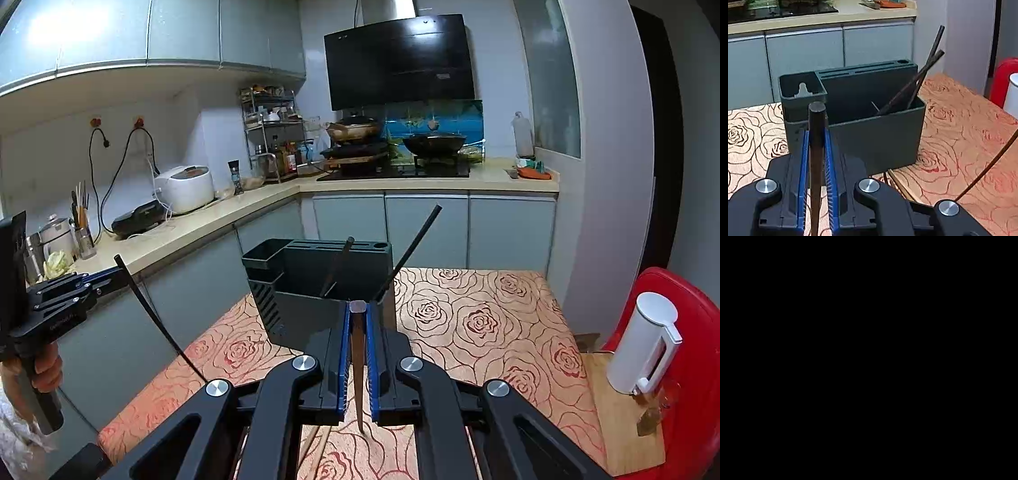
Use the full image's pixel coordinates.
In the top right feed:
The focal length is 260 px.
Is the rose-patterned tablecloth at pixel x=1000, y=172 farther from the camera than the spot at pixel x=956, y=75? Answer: No
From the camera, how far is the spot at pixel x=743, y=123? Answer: About 52.8 centimetres
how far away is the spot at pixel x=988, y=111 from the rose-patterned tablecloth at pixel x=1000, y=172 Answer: About 21.7 centimetres
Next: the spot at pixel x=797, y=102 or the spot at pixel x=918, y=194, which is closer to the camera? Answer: The spot at pixel x=797, y=102
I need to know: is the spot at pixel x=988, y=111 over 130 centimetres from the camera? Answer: No
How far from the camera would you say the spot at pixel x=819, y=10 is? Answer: About 117.5 centimetres
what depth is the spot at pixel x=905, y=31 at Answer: About 128.4 centimetres
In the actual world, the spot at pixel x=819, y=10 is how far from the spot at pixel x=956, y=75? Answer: About 74.8 centimetres
